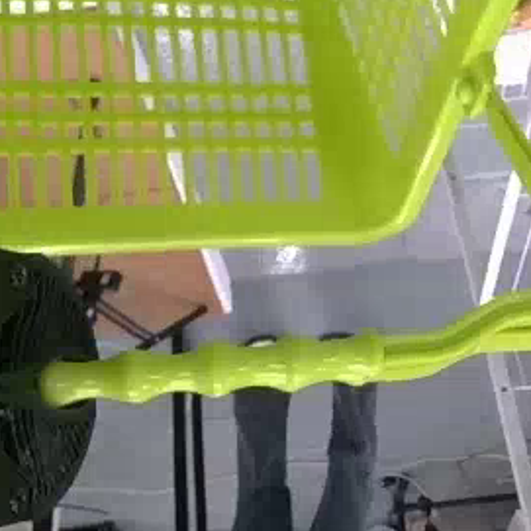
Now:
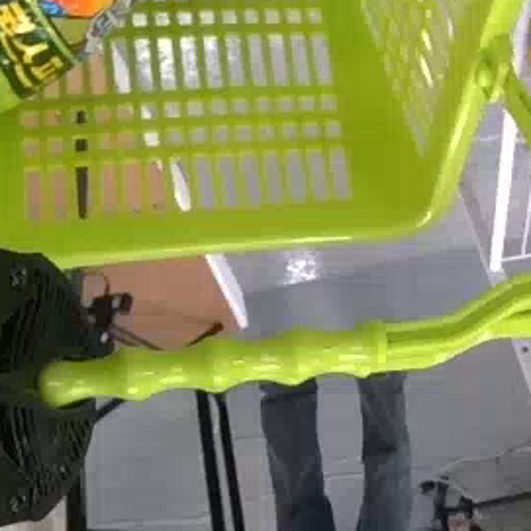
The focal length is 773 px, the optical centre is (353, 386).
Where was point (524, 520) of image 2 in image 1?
[478, 523]
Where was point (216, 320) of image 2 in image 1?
[201, 303]
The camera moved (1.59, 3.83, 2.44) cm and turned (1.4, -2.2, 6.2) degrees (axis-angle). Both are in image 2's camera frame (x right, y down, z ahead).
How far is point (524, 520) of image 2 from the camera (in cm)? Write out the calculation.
In image 1: (478, 523)
Lens distortion: small
Without the rotation = (478, 523) rotated by (-1.4, 2.2, -6.2) degrees = (525, 528)
Parallax in y = 528 - 520 = 8 px, too small to triangulate
Estimated depth: about 329.2 cm
